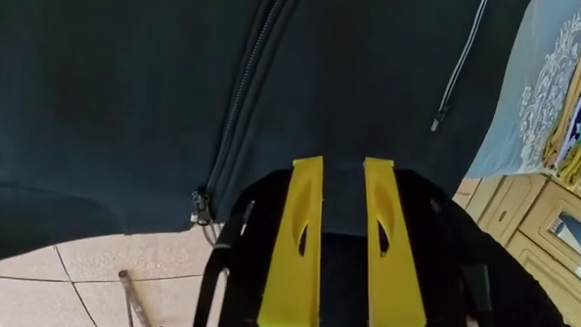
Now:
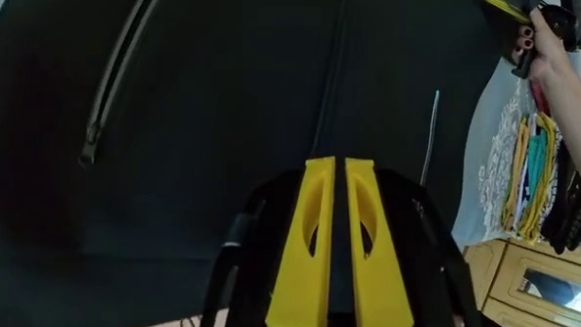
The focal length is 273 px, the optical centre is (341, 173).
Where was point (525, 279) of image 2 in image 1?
[559, 220]
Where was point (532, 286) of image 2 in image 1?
[564, 228]
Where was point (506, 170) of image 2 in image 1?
[557, 99]
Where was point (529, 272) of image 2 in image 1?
[564, 215]
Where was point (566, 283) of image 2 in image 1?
out of view
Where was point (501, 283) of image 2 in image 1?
[533, 219]
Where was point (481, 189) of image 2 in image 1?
[523, 115]
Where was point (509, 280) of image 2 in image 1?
[542, 218]
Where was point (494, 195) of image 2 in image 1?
[539, 124]
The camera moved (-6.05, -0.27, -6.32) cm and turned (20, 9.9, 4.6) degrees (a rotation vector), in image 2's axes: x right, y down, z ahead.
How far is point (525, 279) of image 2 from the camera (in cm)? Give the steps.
Match in image 1: (559, 220)
Lens distortion: too large to triangulate
Depth ≈ 149.4 cm
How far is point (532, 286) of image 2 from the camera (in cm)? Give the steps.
Match in image 1: (564, 228)
Lens distortion: too large to triangulate
Depth ≈ 145.8 cm
